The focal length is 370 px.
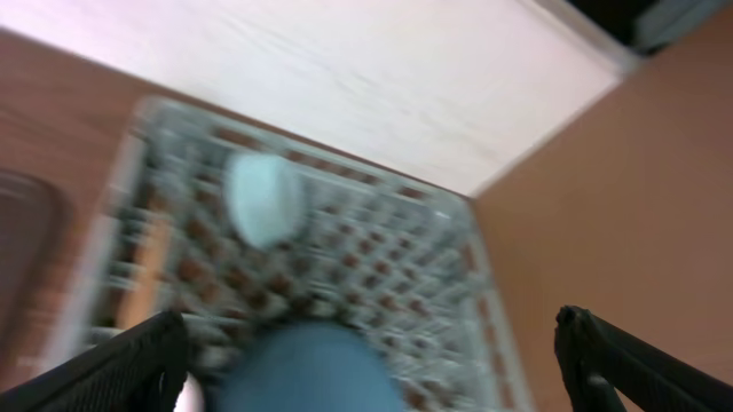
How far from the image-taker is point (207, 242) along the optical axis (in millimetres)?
446

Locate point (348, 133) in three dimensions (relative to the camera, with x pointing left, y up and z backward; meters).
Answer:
(0.025, 0.124, -0.653)

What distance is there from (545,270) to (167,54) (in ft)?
2.19

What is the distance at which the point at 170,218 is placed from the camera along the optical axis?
0.43 m

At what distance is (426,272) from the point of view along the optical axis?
0.58 m

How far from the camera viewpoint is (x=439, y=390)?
498 mm

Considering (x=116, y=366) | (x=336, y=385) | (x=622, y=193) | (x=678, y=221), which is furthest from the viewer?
(x=622, y=193)

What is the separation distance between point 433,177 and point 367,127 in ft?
0.66

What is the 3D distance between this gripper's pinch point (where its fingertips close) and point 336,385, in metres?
0.28

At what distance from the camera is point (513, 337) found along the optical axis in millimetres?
637

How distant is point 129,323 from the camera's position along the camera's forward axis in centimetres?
36.1

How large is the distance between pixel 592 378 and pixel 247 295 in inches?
16.03

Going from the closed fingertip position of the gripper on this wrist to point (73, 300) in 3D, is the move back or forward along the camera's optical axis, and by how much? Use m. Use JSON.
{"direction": "forward", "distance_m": 0.181}

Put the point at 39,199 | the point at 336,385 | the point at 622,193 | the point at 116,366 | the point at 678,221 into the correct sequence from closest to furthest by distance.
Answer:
the point at 116,366 < the point at 336,385 < the point at 39,199 < the point at 678,221 < the point at 622,193

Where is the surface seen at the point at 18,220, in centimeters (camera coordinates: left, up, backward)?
(34.4, -1.6, -36.8)

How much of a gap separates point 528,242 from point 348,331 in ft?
1.36

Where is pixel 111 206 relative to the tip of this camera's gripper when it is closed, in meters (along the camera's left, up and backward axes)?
(0.222, 0.033, -0.231)

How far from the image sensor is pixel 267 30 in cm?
49.6

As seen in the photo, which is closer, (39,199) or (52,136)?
(39,199)

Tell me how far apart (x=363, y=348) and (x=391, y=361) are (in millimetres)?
119

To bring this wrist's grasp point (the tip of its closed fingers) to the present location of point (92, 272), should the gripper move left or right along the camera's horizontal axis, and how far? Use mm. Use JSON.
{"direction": "left", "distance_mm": 214}

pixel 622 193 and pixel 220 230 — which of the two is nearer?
pixel 220 230

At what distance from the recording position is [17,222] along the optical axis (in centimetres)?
36.6

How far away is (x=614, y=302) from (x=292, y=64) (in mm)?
571

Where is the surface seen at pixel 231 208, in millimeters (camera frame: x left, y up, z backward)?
(140, -5, -396)

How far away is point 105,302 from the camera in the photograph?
1.160 ft

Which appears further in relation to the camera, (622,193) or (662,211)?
(622,193)
